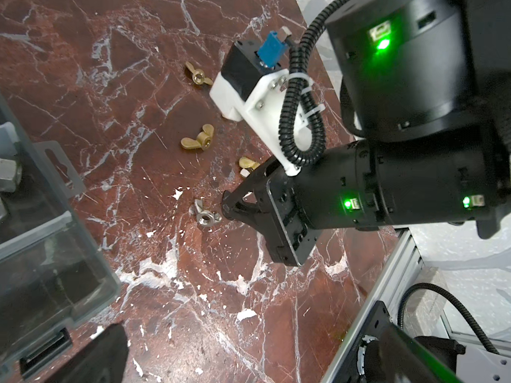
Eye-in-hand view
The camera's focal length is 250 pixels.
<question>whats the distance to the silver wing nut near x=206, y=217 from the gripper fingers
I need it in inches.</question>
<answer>8.1 inches</answer>
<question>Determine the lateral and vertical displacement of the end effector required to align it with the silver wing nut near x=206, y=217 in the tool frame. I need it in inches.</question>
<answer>2.2 inches left, 2.5 inches down</answer>
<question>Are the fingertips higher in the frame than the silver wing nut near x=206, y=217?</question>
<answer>no</answer>
